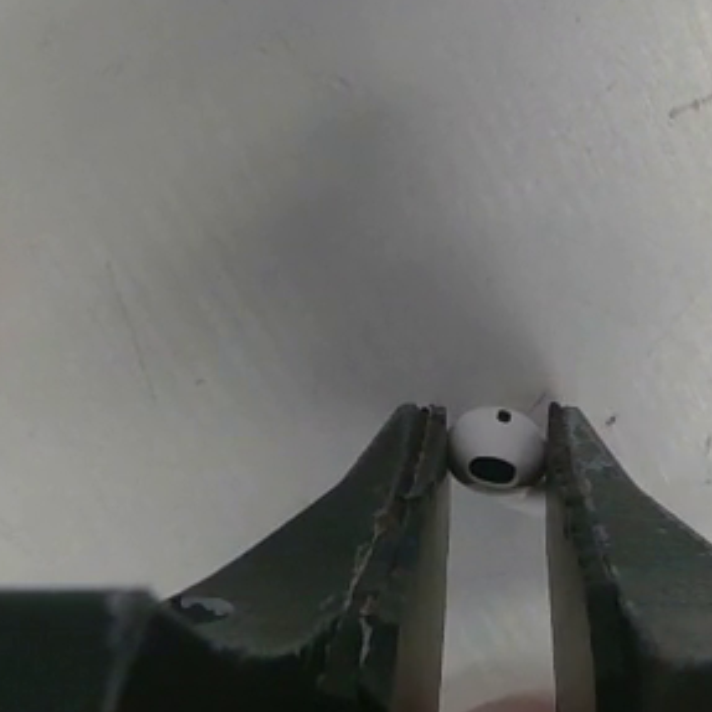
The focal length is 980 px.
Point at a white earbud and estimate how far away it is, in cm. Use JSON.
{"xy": [499, 447], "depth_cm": 14.8}
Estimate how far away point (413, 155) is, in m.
0.146
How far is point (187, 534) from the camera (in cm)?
16.4
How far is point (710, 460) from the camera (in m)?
0.155
